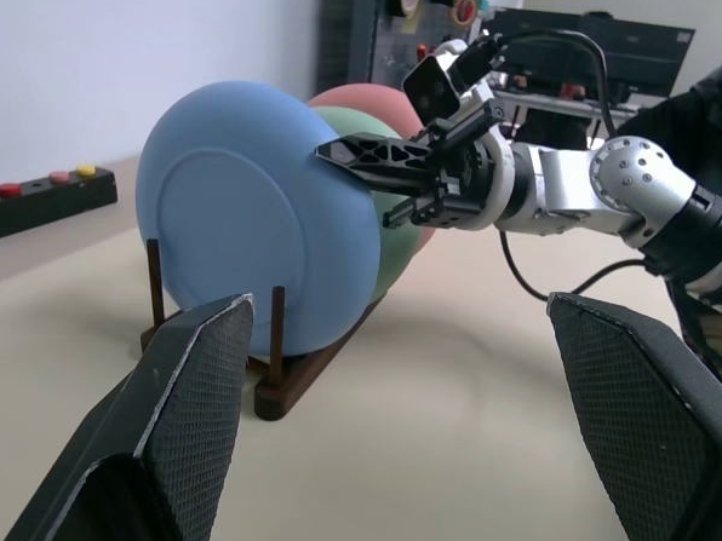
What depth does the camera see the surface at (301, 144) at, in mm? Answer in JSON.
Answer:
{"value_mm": 260}
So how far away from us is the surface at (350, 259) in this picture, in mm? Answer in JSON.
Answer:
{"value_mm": 276}
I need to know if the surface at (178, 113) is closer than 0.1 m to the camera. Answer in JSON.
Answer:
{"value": false}
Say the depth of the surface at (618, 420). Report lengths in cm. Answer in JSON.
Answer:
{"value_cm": 7.6}
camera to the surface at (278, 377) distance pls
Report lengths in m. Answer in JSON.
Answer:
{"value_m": 0.310}
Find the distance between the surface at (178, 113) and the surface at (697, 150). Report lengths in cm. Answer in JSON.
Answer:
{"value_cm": 96.4}
